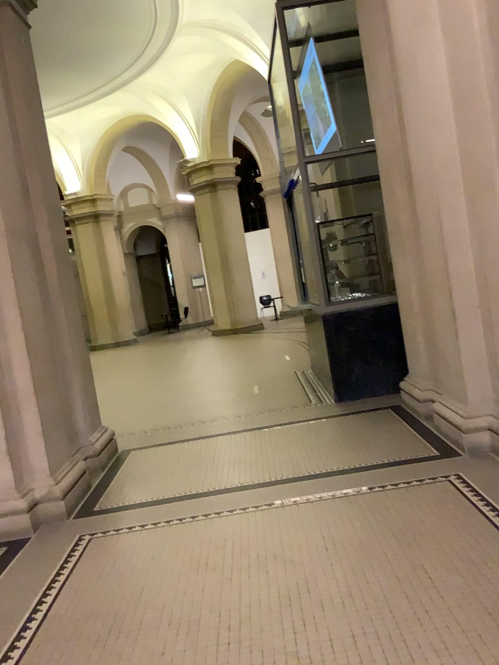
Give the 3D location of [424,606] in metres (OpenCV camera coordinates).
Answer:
(0.70, 1.09, 2.64)

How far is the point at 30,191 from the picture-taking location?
195 inches

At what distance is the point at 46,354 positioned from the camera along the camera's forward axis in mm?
4830

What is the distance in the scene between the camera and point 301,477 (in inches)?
177

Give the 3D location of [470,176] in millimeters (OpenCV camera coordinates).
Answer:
(1454, -1027, 4298)

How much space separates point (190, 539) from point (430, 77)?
10.9 ft

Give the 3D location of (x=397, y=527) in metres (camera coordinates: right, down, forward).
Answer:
(0.77, 1.01, 3.45)

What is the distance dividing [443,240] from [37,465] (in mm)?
3175

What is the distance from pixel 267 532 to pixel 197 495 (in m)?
0.91

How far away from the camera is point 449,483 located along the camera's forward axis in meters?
3.93

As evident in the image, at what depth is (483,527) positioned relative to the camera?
329 cm

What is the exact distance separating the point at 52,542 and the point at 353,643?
222 cm

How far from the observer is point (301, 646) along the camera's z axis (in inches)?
98.6

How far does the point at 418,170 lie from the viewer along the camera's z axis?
464 centimetres

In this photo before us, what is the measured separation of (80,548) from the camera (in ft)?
12.6

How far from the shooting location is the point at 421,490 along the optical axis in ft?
12.8
